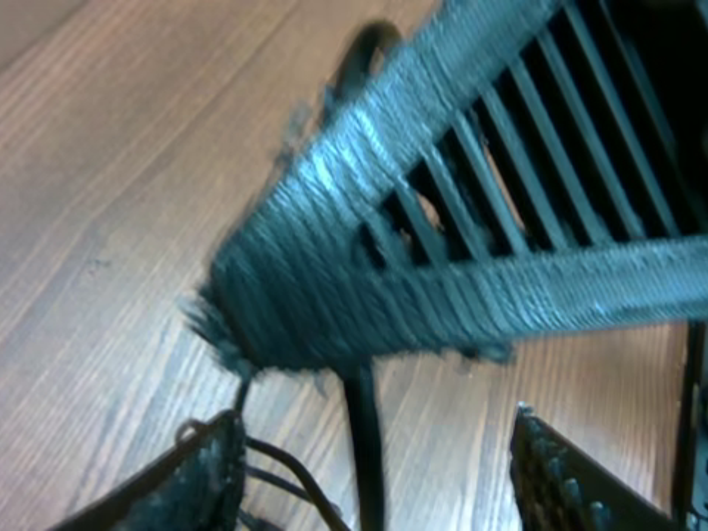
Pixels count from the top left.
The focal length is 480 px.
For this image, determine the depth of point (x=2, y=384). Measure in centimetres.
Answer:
Roughly 36.8 centimetres.
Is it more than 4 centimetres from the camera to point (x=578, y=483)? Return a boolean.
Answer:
True
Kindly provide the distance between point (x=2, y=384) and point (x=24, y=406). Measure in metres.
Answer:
Roughly 0.024 metres.
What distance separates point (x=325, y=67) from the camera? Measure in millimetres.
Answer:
Roughly 552 millimetres.
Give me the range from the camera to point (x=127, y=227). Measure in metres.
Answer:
Roughly 0.432 metres.
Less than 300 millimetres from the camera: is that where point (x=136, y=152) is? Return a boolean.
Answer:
False
